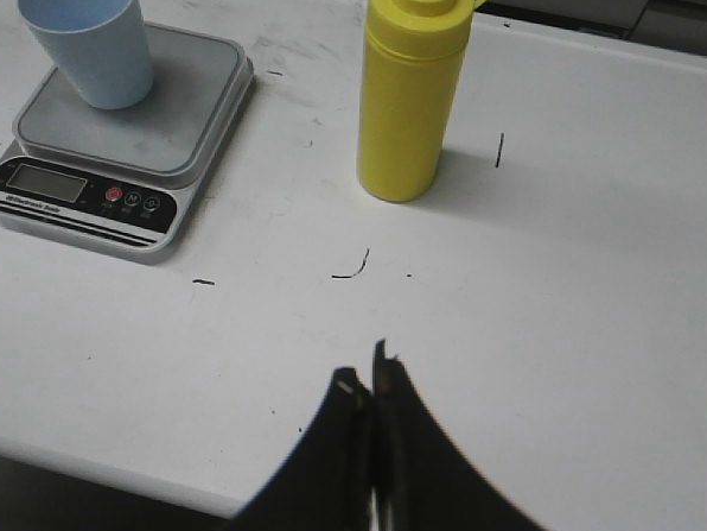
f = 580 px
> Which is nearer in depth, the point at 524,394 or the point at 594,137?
point at 524,394
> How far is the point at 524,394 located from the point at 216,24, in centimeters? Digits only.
42.7
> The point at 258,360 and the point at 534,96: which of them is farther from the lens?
point at 534,96
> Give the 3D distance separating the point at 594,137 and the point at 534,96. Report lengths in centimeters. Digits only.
6.4
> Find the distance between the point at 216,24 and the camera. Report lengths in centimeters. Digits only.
55.0
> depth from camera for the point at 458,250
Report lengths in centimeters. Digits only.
44.1
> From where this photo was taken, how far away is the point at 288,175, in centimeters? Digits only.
47.0
